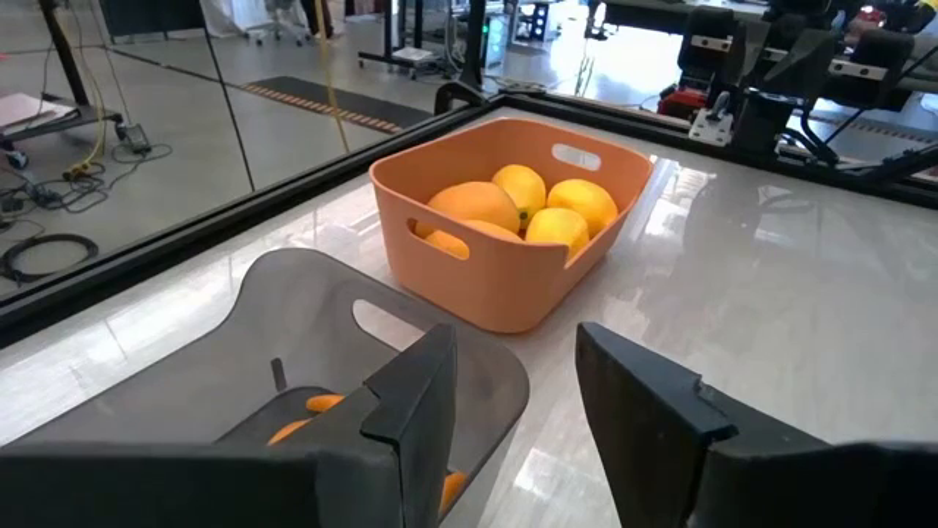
Operator: What distance lies between the grey basket @ column 295, row 295 and the tips of the gripper? I need it in cm.
Robot: 15.2
